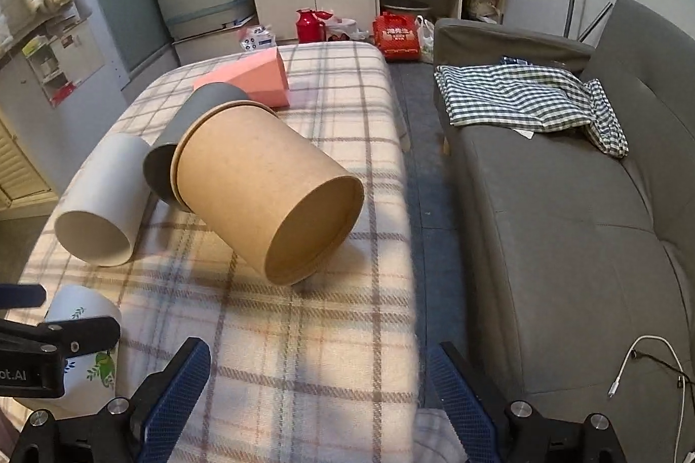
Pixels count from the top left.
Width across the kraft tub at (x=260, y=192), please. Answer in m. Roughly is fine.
~0.07 meters.

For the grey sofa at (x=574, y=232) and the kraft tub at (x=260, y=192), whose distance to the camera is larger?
The grey sofa.

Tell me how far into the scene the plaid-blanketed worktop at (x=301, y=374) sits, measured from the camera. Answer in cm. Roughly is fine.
~16 centimeters.

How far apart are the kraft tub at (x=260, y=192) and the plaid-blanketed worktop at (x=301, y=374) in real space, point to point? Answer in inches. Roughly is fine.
~4 inches.

